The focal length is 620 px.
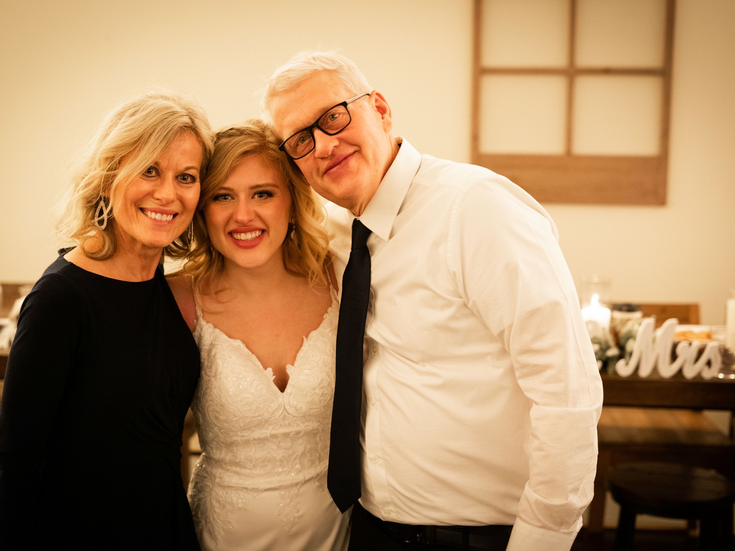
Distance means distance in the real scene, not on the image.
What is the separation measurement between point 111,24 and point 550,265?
3.89 m

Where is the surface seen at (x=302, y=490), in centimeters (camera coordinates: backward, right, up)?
(-169, -18, -59)

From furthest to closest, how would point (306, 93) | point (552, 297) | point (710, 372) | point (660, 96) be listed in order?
1. point (660, 96)
2. point (710, 372)
3. point (306, 93)
4. point (552, 297)

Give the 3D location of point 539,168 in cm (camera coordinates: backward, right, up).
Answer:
(-393, 108, 68)

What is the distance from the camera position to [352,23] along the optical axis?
3991mm

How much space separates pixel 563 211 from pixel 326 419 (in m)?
2.75

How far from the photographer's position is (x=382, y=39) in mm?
3984

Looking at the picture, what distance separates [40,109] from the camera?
4.17m

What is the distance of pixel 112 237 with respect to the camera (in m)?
1.52

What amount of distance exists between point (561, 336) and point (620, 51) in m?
3.26

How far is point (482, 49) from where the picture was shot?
391 centimetres

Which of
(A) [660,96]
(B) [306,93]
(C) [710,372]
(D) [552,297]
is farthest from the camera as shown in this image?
(A) [660,96]

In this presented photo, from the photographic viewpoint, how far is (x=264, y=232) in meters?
1.68

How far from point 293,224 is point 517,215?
78cm

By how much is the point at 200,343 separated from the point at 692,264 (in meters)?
3.40

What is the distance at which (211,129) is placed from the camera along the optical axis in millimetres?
1680

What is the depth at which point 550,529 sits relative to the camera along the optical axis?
1.27 metres

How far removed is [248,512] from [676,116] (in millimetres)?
3574

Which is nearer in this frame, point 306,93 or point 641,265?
point 306,93

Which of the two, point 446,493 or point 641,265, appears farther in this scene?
point 641,265

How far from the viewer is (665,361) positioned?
2412mm

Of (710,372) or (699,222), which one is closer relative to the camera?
(710,372)

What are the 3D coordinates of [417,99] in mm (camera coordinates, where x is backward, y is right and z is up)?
(-3999, 320, 1134)
